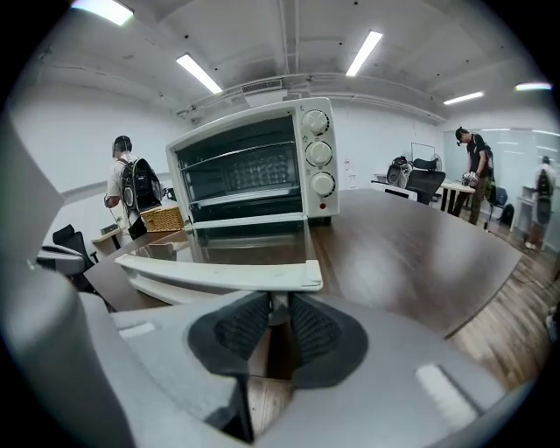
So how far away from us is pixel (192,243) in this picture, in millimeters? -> Its depth is about 259 millimeters.
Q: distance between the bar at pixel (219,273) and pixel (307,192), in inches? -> Roughly 8.8 inches in a straight line.
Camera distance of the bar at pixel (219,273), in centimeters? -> The depth is 10.8 centimeters.
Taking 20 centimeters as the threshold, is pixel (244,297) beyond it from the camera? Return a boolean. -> False
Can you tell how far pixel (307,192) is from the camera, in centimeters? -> About 26.8 centimeters.
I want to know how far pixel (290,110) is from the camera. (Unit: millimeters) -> Roughly 214 millimeters from the viewpoint.
